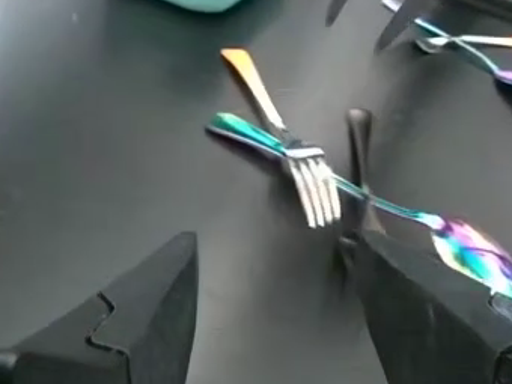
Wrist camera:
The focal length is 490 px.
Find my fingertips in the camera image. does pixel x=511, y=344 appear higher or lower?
lower
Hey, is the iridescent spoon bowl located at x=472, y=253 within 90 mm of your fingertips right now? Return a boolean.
false
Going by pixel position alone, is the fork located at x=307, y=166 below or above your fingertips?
above
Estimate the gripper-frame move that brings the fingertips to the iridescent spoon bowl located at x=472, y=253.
right: 104 mm, down: 63 mm, forward: 109 mm
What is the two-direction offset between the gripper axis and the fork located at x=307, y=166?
right: 32 mm, down: 39 mm
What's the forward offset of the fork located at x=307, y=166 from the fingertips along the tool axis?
168 mm
